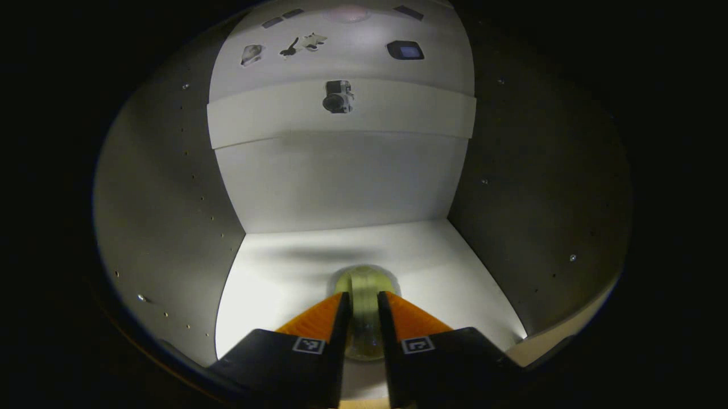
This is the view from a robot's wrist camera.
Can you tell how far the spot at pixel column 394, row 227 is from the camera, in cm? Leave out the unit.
29.1
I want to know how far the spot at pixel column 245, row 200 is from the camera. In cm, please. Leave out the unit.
23.0
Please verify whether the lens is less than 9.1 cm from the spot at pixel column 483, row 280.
no
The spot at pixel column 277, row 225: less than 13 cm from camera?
no
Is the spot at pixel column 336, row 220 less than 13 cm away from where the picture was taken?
no
